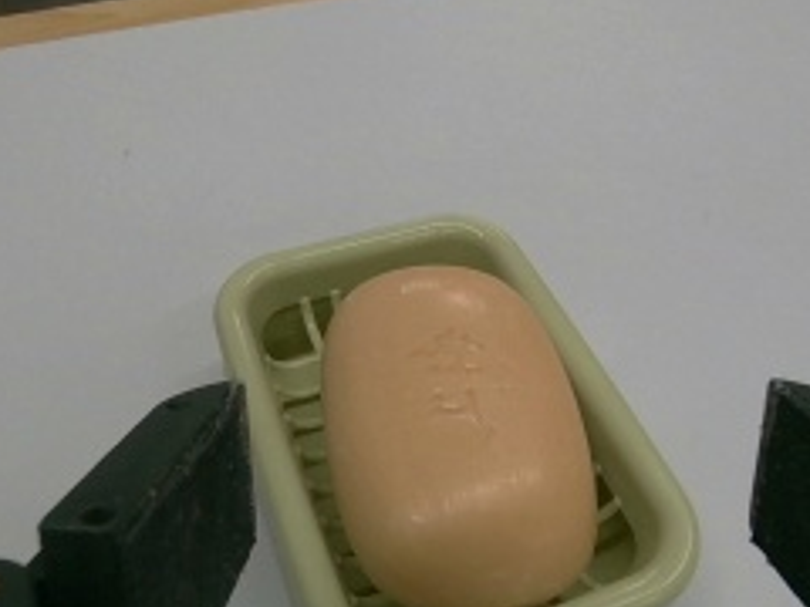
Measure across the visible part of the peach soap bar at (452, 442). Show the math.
True span ≈ 5.4 cm
Edges: (333, 466), (578, 417)
Span in the image = √((578 − 333)² + (466 − 417)²) = 250 px
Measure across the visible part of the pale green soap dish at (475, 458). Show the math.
True span ≈ 8.6 cm
Edges: (271, 523), (628, 410)
Span in the image = √((628 − 271)² + (523 − 410)²) = 374 px
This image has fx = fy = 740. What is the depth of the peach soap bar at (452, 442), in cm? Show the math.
Depth = focal length × true span / span in the image = 740 × 5.4 / 250 = 16.0 cm
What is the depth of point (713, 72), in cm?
32.4
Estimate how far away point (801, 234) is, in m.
0.263
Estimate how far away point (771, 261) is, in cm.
25.3
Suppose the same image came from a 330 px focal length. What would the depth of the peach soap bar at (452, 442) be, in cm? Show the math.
Depth = focal length × true span / span in the image = 330 × 5.4 / 250 = 7.1 cm
